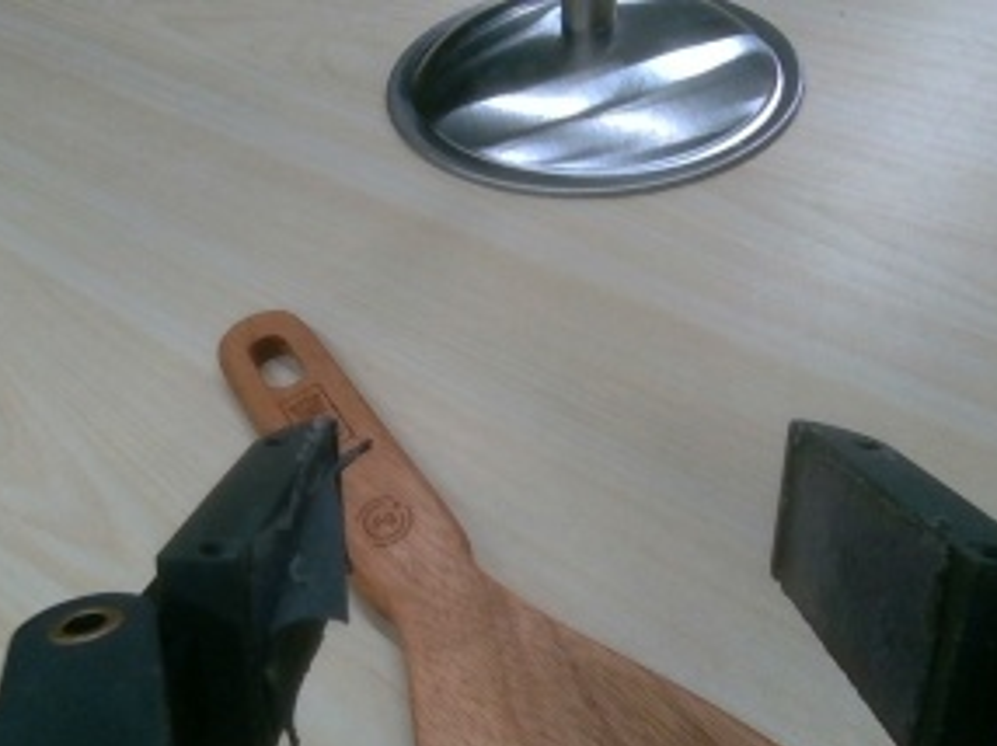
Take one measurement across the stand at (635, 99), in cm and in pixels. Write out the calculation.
Real size ≈ 14.2 cm
Edge pixels: (388, 99), (800, 99)
Size in pixels = 800 - 388 = 412 px
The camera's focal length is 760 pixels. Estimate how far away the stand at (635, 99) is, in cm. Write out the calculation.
Depth = focal length · real size / size in pixels = 760 · 14.2 / 412 = 26.2 cm
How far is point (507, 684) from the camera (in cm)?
13.2
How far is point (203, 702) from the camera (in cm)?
6.8
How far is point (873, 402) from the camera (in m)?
0.175
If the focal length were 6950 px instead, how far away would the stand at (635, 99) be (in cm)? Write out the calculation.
Depth = focal length · real size / size in pixels = 6950 · 14.2 / 412 = 239.5 cm
